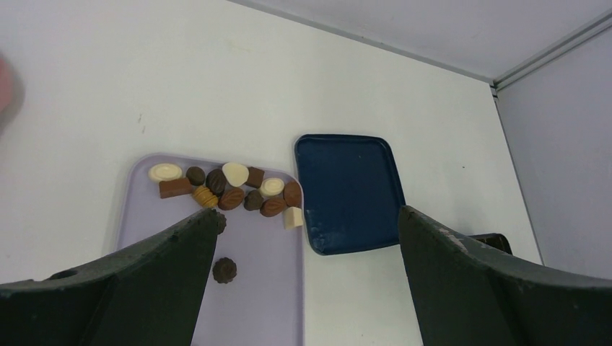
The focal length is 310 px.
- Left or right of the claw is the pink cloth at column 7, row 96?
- left
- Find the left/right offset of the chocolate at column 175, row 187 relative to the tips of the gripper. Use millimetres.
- left: 158 millimetres
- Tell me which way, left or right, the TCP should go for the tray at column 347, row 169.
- right
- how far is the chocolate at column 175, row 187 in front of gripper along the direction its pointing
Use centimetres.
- 14.1 centimetres
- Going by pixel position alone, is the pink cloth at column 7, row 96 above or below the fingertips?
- above
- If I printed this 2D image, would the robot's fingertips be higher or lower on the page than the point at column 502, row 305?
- higher
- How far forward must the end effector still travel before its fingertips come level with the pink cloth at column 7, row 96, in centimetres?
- 18.6 centimetres
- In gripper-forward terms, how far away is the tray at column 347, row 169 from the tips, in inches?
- 9.7 inches
